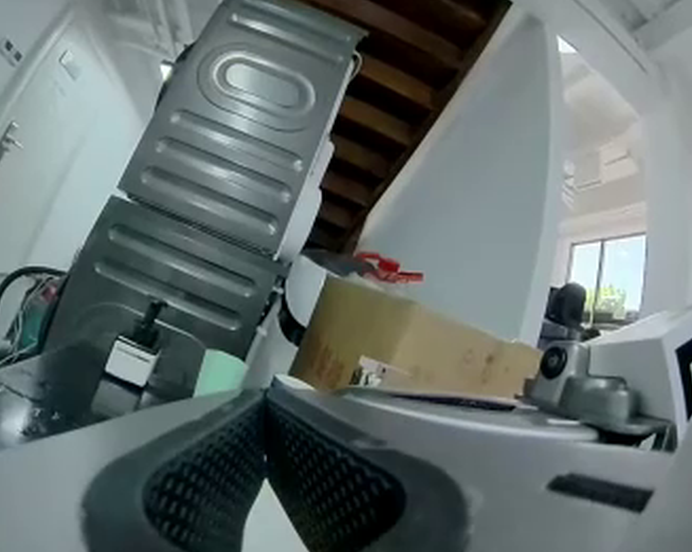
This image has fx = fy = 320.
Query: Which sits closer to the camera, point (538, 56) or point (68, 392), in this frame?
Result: point (68, 392)
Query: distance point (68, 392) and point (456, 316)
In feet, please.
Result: 4.3
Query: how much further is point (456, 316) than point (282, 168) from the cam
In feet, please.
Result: 1.7
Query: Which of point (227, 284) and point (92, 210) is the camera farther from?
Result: point (92, 210)
